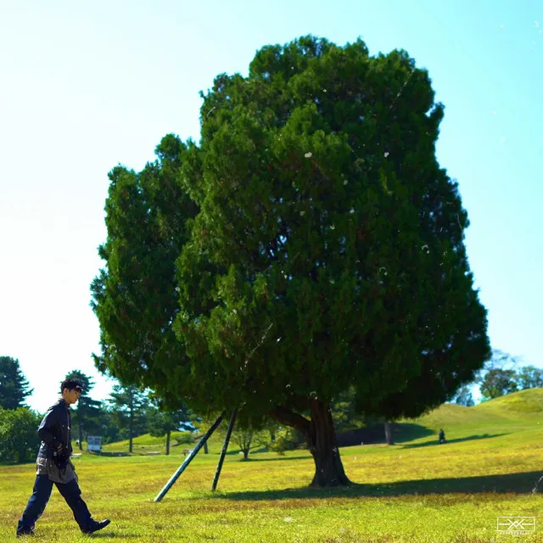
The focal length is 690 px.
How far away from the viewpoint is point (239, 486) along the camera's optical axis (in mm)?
29156

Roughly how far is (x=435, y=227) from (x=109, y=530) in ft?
57.9

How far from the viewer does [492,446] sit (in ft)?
157

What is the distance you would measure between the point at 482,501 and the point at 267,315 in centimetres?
793

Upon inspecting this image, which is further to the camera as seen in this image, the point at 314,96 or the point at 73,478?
the point at 314,96

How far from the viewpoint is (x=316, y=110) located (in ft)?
78.1

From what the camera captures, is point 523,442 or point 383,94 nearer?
point 383,94

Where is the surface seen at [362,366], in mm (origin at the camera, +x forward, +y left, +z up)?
(21250, -2801, -2905)

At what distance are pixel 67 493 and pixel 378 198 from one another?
1392cm

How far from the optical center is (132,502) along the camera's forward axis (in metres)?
21.7

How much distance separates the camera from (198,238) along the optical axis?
905 inches

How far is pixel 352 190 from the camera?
21.9 m

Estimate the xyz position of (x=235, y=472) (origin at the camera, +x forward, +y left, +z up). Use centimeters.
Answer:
(4453, 232, -1291)

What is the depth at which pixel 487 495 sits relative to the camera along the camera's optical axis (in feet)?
55.9

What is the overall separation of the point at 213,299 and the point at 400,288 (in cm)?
591

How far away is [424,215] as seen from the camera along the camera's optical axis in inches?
1001

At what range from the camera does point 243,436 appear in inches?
2741

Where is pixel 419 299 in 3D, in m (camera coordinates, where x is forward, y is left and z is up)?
(21.81, -4.67, -0.87)

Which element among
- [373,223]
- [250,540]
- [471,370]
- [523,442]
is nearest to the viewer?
[250,540]

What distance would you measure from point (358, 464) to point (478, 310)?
2241cm

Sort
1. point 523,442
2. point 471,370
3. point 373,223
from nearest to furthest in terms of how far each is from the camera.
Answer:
1. point 373,223
2. point 471,370
3. point 523,442

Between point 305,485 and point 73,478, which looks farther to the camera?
point 305,485

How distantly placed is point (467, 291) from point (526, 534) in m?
14.2
